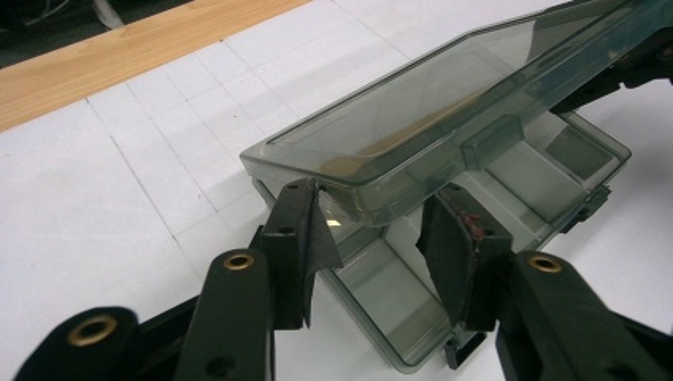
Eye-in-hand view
Prompt: depth check: the surface at column 411, row 57 vs the surface at column 527, row 154, which is farther
Response: surface at column 411, row 57

Prompt: Tell me: the surface at column 332, row 51 or the surface at column 38, row 257, which is nearer the camera?
Response: surface at column 38, row 257

Prompt: Is the surface at column 205, row 123 further away from the camera than the surface at column 367, row 40? Reply YES or NO.
Response: NO

Prompt: How far away from the viewer does the surface at column 332, row 64 sit, in cm? Number only.
Response: 30.3

Prompt: If you measured straight from the surface at column 367, row 40 to the surface at column 38, row 257 with a ruler, what would you get, in cm? Number only.
Response: 29.9

Prompt: Straight-line distance, the surface at column 411, row 57 to the surface at column 527, row 154, in cm? Number only.
Response: 14.8

